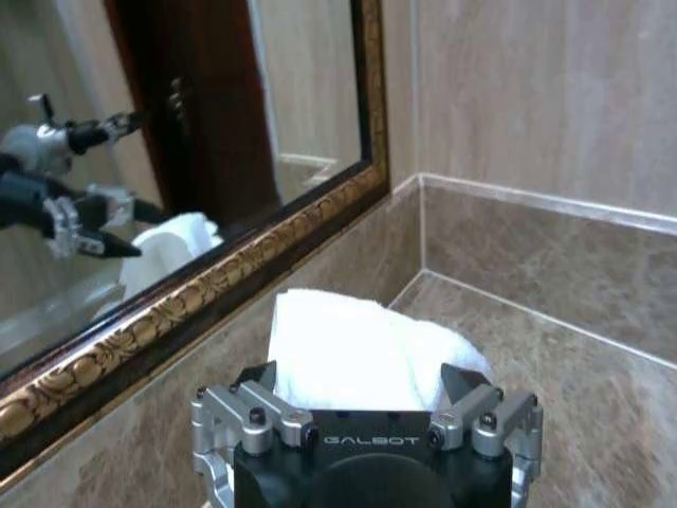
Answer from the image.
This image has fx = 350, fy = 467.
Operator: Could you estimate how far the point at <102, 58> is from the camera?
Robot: 124.1 cm.
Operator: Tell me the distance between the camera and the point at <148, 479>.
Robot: 28.3 cm.
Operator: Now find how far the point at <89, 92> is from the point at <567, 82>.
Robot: 168.2 cm.
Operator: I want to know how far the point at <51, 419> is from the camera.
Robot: 22.4 cm.
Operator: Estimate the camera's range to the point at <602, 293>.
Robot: 39.6 cm.
